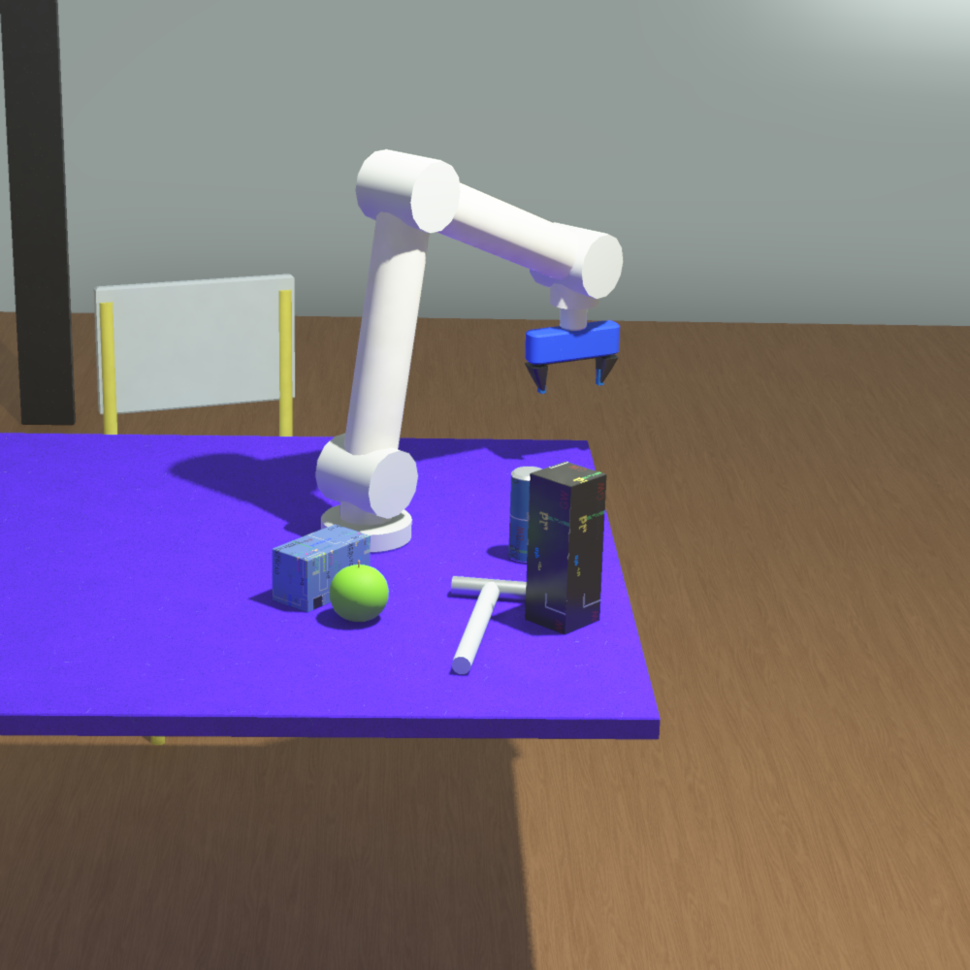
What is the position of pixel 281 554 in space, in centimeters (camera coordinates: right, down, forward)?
(-27.6, 9.4, 284.4)

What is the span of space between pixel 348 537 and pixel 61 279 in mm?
3320

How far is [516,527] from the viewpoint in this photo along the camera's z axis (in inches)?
118.59

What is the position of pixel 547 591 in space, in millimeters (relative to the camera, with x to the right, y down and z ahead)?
(84, 142, 2794)

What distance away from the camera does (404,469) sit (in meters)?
3.055

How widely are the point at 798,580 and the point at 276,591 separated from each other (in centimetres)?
250.3

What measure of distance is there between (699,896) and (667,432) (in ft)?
8.741

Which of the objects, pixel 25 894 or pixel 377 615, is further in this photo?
pixel 25 894

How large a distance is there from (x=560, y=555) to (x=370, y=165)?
2.127 feet

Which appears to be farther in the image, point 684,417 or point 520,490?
point 684,417

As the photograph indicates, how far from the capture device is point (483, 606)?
9.223 feet

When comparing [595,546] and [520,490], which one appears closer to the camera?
[595,546]

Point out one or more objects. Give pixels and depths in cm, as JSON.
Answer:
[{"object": "box", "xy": [565, 547], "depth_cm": 275.3}]

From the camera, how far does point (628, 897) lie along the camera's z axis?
3704 millimetres

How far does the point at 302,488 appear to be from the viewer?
10.859ft

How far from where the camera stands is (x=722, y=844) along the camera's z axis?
3892 millimetres

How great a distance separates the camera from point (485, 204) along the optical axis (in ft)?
10.102

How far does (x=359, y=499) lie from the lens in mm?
3030
